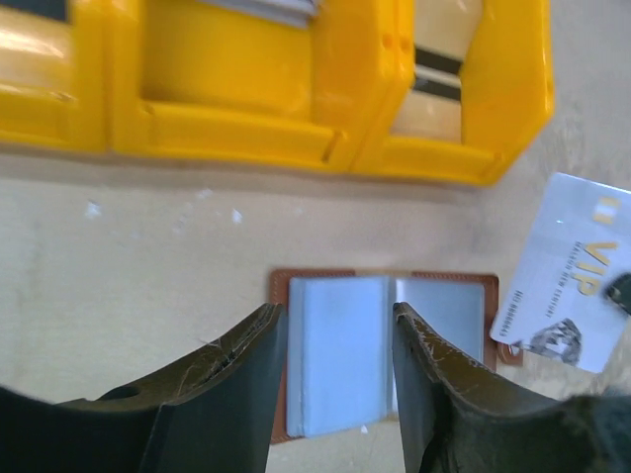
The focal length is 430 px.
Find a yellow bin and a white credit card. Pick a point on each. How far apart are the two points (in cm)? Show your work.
Yellow bin: pixel (240, 88), depth ≈ 24.2 cm
White credit card: pixel (601, 230), depth ≈ 18.2 cm
Gap in the image plane ≈ 19.1 cm
Depth gap = 24.2 - 18.2 = 6.0 cm
Total distance = sqrt(gap in the image plane^2 + depth gap^2) = sqrt(19.1^2 + 6.0^2) = 20.0 cm
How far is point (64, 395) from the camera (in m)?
0.202
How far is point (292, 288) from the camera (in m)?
0.255
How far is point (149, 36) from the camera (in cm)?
21.9
